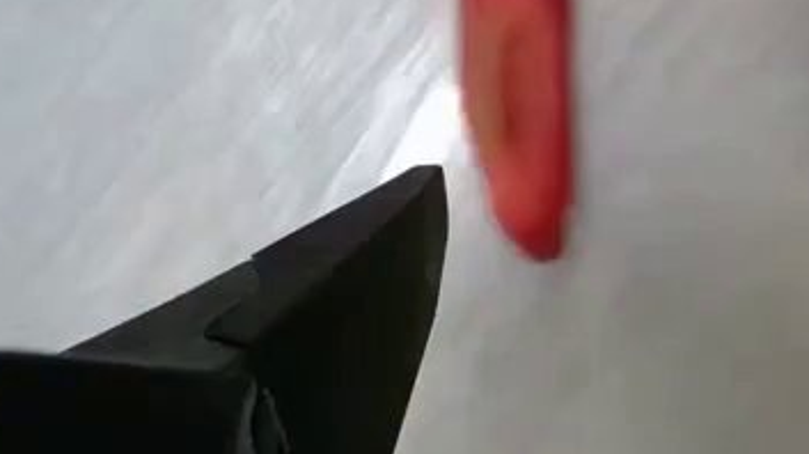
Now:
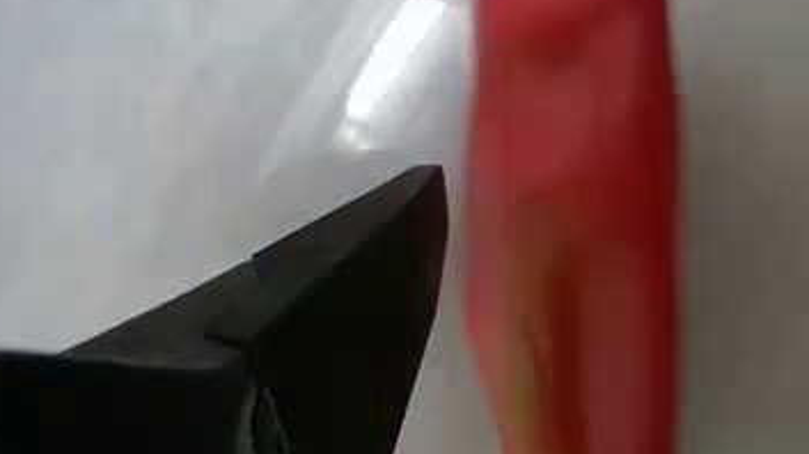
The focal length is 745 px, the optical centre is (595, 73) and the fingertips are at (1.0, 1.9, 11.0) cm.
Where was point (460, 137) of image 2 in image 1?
[453, 27]
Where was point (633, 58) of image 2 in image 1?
out of view
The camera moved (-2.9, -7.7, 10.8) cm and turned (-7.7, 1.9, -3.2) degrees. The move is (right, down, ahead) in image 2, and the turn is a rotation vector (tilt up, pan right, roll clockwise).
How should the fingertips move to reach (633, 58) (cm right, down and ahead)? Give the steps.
Same point in image 1: out of view, so can't triangulate
Estimated depth ≈ 12.6 cm
Right of the camera = (x - centre x) × depth / focal length = (633 - 595) × 12.6 / 745 = 0.6 cm
Down from the camera = (y - centre y) × depth / focal length = (58 - 73) × 12.6 / 745 = -0.3 cm
From the fingertips = (right, down, depth) - fingertips = (0.6, -0.3, 12.6) - (1.0, 1.9, 11.0) = (-0.4, -2.2, 1.6) cm
Between the fingers? no
